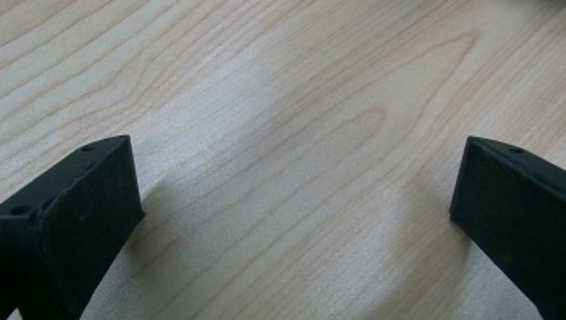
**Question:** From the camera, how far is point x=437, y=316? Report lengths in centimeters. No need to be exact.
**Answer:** 9 cm

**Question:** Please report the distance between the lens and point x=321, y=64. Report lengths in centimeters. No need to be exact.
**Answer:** 12 cm

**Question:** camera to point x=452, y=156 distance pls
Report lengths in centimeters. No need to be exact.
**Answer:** 11 cm

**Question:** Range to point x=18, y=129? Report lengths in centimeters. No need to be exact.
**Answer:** 10 cm

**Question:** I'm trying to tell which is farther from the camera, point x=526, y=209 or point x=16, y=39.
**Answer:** point x=16, y=39

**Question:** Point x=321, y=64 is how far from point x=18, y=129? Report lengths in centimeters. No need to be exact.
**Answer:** 10 cm

